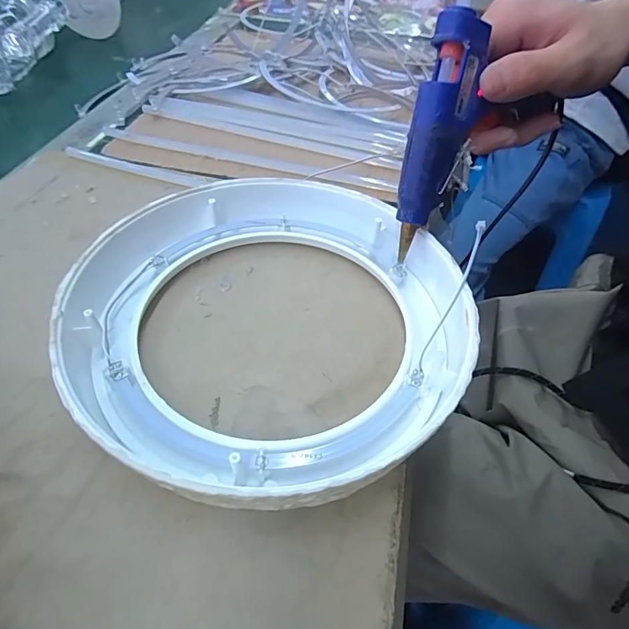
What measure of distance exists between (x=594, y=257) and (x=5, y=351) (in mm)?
492

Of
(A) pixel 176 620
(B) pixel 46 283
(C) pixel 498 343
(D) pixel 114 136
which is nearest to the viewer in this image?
(A) pixel 176 620

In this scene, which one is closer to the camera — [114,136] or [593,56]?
[593,56]

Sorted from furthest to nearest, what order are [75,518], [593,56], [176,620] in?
[593,56], [75,518], [176,620]

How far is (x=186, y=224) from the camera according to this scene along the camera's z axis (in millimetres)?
280

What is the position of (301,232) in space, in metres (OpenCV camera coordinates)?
(-0.009, -0.057, 0.298)

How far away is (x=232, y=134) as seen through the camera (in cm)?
40.7

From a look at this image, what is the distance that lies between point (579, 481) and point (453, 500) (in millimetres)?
95

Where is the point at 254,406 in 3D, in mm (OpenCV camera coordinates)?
(-32, 49, 217)

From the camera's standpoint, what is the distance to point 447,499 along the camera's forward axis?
0.869 feet

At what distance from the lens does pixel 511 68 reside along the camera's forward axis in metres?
0.23

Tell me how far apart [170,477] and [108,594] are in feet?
0.17

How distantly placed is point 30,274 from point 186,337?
0.395 feet

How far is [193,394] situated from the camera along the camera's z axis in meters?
0.22

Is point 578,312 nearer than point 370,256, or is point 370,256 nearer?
point 370,256

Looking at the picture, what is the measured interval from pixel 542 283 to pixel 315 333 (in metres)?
0.88

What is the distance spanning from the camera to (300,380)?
0.23 meters

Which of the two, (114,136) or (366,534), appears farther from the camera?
(114,136)

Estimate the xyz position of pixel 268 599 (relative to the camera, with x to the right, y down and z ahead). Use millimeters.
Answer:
(-18, 113, 159)

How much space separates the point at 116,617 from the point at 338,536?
0.297 ft

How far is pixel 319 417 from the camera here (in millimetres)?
213

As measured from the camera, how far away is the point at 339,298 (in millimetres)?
272

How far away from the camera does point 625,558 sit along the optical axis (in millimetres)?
250
